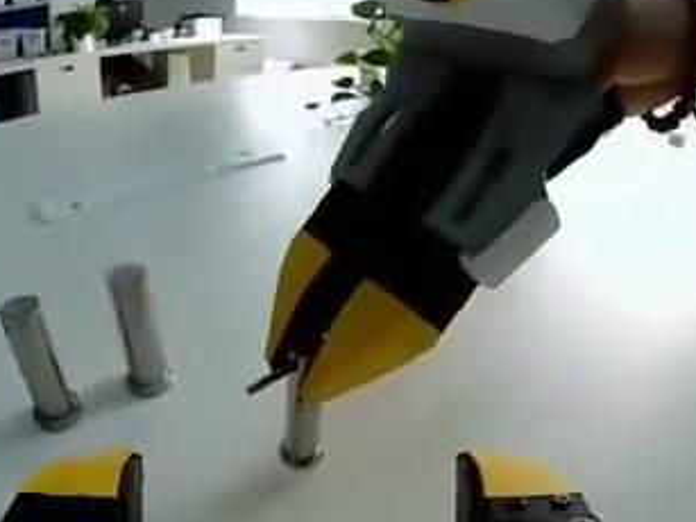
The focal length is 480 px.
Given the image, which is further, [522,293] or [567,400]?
[522,293]

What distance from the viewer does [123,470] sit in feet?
0.304

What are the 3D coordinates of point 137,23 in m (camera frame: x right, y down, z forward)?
(-1.722, -2.001, 3.390)

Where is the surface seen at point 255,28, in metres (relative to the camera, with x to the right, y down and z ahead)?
(-0.812, -2.145, 3.998)

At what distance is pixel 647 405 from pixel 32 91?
311.5 centimetres

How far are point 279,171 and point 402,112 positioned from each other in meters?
0.374

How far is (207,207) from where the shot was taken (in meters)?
0.423

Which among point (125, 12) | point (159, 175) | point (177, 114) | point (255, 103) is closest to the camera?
point (159, 175)

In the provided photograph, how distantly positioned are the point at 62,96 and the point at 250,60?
1480 mm

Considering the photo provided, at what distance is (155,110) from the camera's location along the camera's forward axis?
2.629 ft

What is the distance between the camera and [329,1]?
3335 millimetres

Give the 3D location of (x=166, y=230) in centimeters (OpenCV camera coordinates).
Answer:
(-15.0, -2.5, 37.9)

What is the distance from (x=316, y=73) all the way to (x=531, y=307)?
110.8 cm

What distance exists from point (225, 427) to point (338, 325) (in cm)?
9.8

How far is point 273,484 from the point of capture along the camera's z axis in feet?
0.601

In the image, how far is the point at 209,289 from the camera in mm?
306

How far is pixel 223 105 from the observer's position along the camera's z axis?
2.749ft

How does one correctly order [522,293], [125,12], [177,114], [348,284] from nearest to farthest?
[348,284] < [522,293] < [177,114] < [125,12]

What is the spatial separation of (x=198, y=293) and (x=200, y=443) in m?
0.125

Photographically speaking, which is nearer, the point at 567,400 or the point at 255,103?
the point at 567,400

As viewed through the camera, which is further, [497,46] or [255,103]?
[255,103]

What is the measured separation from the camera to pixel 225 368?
0.243 m

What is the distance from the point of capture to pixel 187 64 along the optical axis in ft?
11.040
